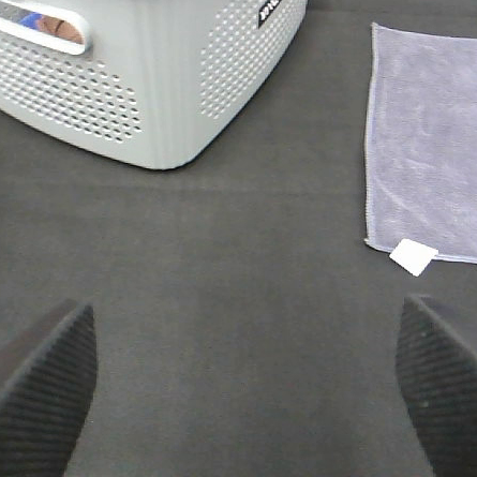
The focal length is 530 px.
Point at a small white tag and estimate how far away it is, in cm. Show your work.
Position in the image: (411, 254)
Edges: (400, 243), (427, 264)
Span in pixels = √((427 - 400)² + (264 - 243)²) = 34 px
Actual span ≈ 2.7 cm
Depth = focal length × actual span / span in pixels = 530 × 2.7 / 34 = 42.1 cm
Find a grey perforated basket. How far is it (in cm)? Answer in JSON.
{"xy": [179, 47], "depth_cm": 38.4}
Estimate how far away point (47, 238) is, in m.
0.43
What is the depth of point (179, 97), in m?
0.42
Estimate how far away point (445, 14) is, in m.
0.69
